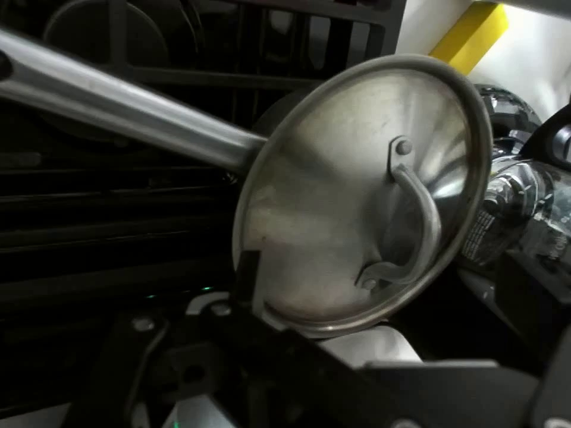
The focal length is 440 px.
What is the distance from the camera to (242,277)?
5.32 inches

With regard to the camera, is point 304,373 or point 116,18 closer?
point 304,373

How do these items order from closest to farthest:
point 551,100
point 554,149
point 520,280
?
point 520,280
point 554,149
point 551,100

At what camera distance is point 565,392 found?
0.076 meters

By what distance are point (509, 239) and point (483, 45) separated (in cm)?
17.1

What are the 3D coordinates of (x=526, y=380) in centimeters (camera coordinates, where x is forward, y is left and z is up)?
(9.1, -5.1, -3.5)

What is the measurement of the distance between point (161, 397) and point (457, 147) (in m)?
0.248

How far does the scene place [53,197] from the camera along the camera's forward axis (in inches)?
11.80

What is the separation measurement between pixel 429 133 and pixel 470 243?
0.130m

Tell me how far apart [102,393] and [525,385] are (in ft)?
0.281

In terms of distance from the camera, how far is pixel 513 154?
39.4 centimetres

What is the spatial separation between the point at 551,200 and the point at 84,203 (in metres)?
0.358

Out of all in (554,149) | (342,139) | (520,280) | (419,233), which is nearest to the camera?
(520,280)

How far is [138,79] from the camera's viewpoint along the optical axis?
0.261 m

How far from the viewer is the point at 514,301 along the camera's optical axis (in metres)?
0.145

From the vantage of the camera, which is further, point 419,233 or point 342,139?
point 419,233

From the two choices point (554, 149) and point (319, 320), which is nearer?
point (319, 320)

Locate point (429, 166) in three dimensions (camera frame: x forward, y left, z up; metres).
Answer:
(0.282, -0.094, 0.031)

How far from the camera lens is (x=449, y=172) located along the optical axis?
296 mm

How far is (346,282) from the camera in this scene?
300 mm

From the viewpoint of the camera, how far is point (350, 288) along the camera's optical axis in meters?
0.305

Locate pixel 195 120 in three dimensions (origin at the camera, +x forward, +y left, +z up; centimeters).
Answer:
(20.0, 4.1, 4.2)

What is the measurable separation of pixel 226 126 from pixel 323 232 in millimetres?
93
